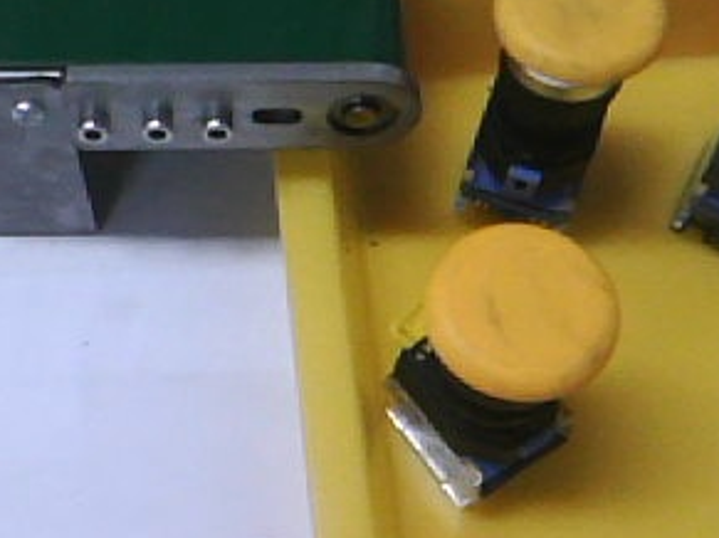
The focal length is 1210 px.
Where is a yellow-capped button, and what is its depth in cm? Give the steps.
Location: (520, 304)
Edges: (435, 270), (608, 356)
Apparent size = √((608 - 435)² + (356 - 270)²) = 193 px
True size ≈ 3.7 cm
Depth = focal length × true size / apparent size = 1210 × 3.7 / 193 = 23.2 cm
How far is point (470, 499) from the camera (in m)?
0.290
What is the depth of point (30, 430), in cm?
31.1
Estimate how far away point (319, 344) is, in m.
0.287
